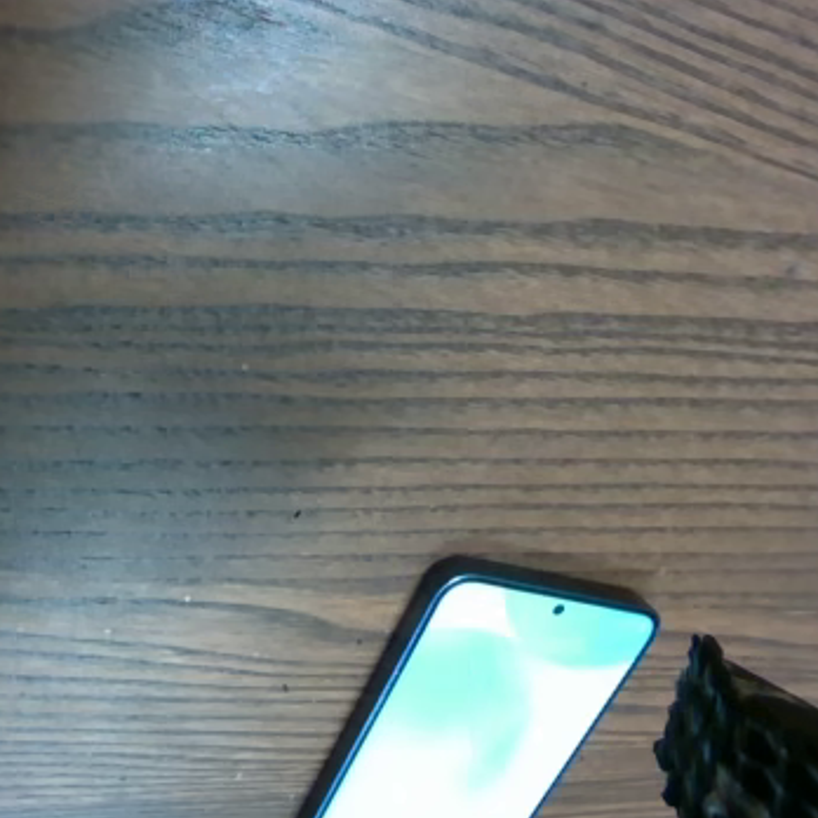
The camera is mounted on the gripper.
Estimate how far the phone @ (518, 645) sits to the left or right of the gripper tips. 0.054 m to the right.
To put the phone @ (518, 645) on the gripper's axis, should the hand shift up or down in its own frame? Down.
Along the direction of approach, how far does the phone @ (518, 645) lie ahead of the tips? 0.086 m.
